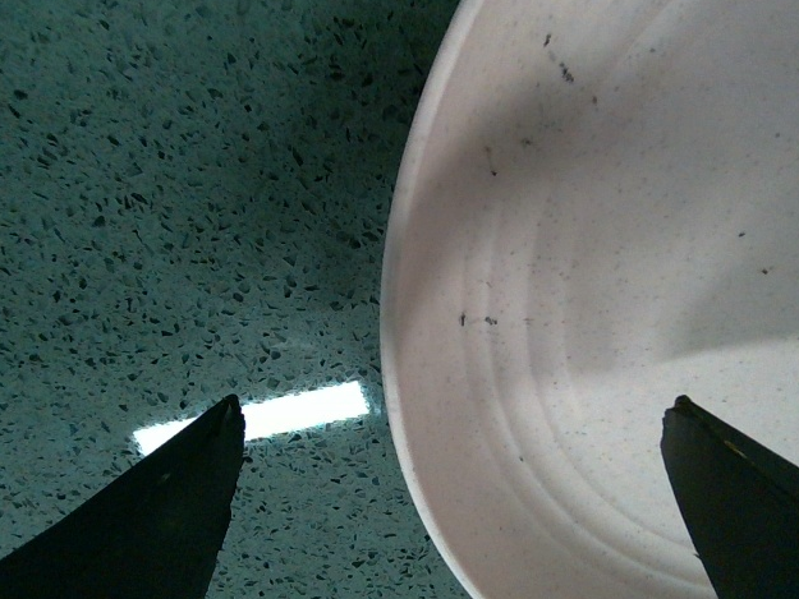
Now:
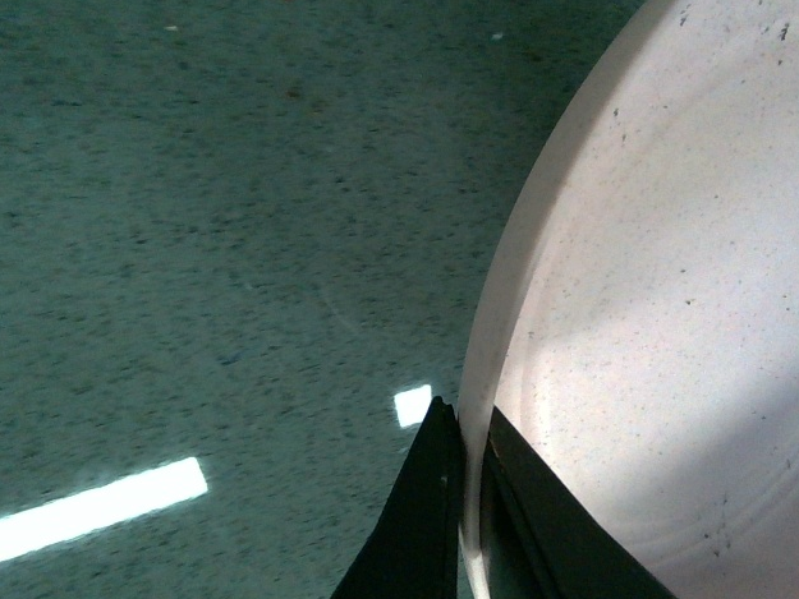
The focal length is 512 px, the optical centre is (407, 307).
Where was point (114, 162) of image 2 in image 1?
out of view
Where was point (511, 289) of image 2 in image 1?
moved
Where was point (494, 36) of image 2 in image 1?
out of view
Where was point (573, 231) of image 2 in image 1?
moved
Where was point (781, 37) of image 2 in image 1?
moved
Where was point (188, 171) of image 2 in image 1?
out of view
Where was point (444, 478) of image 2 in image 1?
on the gripper
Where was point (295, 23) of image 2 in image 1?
out of view
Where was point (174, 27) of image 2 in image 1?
out of view
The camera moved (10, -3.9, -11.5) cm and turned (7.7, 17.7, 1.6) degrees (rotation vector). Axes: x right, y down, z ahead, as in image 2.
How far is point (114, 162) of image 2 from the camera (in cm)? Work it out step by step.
Match in image 1: out of view, so can't triangulate
Depth by eye ≈ 20.7 cm
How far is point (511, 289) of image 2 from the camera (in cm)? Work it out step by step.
Match in image 1: it moved, so can't triangulate
Depth by eye ≈ 7.8 cm
